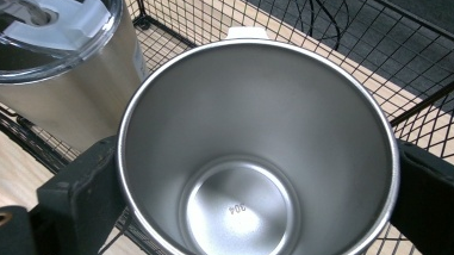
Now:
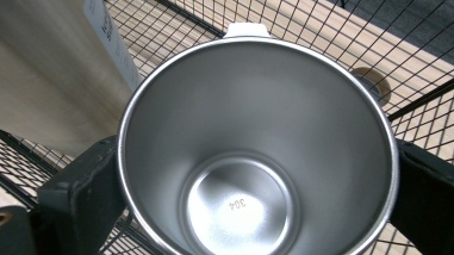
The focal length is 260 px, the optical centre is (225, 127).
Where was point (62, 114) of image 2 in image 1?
[107, 129]
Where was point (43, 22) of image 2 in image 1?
[112, 70]
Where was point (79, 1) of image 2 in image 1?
[132, 55]
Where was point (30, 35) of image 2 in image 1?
[104, 78]
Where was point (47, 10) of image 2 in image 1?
[115, 63]
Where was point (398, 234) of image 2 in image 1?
hidden
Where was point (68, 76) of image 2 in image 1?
[117, 103]
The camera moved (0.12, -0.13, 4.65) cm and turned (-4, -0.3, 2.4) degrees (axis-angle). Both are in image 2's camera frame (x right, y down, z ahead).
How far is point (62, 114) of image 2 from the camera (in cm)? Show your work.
Same point in image 1: (107, 129)
Lens distortion: small
With the camera's turn undone = (107, 129) rotated by (4, 0.3, -2.4) degrees = (108, 116)
Shift in x = 108 − 62 = 46 px
Pixels from centre = 108 − 225 = -117 px
Depth = (focal length × move right − pixels from centre × move ahead) ÷ shift = (260 × 0.12 − (-117) × 4.65) ÷ 46 = (31.2 − (-544.05)) ÷ 46 = 575.25 ÷ 46 = 12.5 cm
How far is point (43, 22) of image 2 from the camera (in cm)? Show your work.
Same point in image 1: (112, 70)
Lens distortion: small
With the camera's turn undone = (112, 70) rotated by (4, 0.3, -2.4) degrees = (109, 56)
Shift in x = 109 − 43 = 66 px
Pixels from centre = 109 − 225 = -116 px
Depth = (focal length × move right − pixels from centre × move ahead) ÷ shift = (260 × 0.12 − (-116) × 4.65) ÷ 66 = (31.2 − (-539.4)) ÷ 66 = 570.6 ÷ 66 = 8.6 cm
